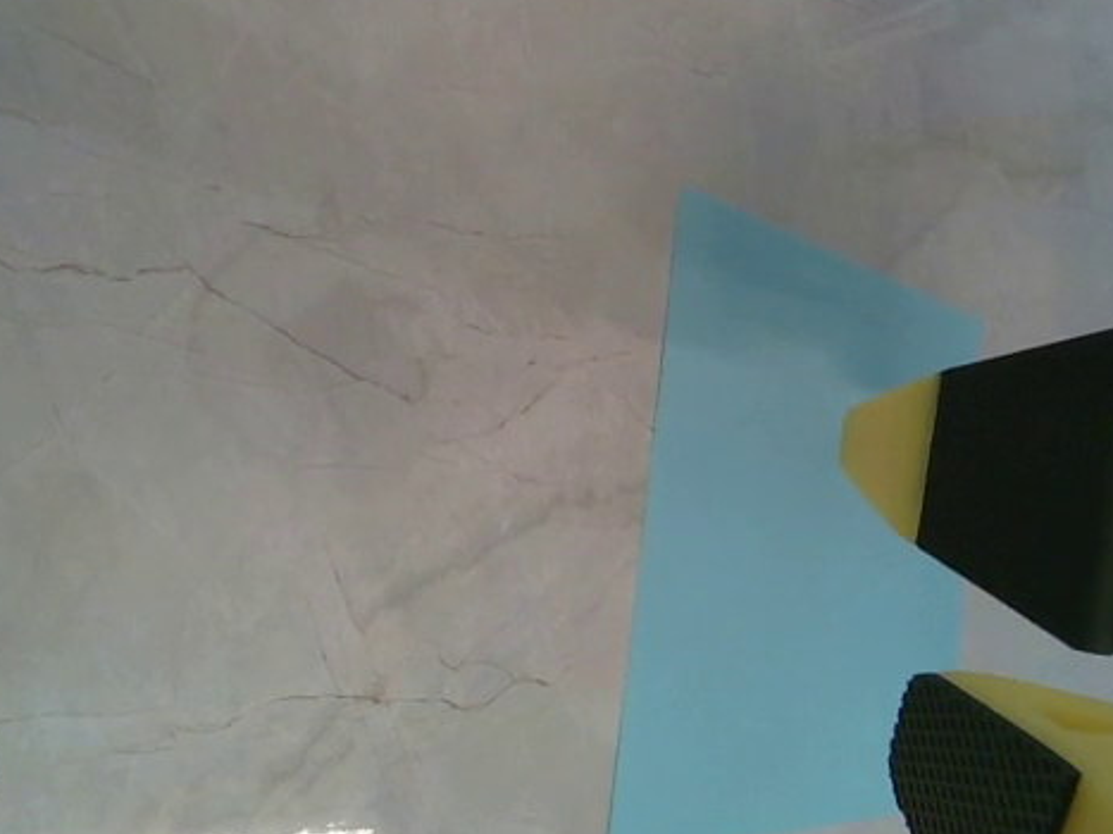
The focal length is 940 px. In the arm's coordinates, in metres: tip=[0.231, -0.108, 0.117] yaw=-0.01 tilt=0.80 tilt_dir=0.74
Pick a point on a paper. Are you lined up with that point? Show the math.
Paper: pixel (787, 625)
Where the gripper would land if it went straight down: (102, 585)
Gap right in the image ≈ 0.217 m
Gap up in the image ≈ -0.035 m
Image right, in the arm's axes = (cos(yaw), sin(yaw)) = (cos(-0.01), sin(-0.01)) = (1.000, -0.010)
Image up, in the arm's axes = (-sin(yaw), cos(yaw)) = (0.010, 1.000)
Move = gap right * image right + gap up * image up = 0.217 * (1.000, -0.010) + (-0.035) * (0.010, 1.000) = (0.217, -0.037) m
Target = tip + move = (0.231, -0.108) + (0.217, -0.037) = (0.448, -0.145) m
Length of the move = sqrt(0.217^2 + (-0.037)^2) = 0.220 m
Lined up (within 0.02 m)? 0.220 >= 0.02, so no
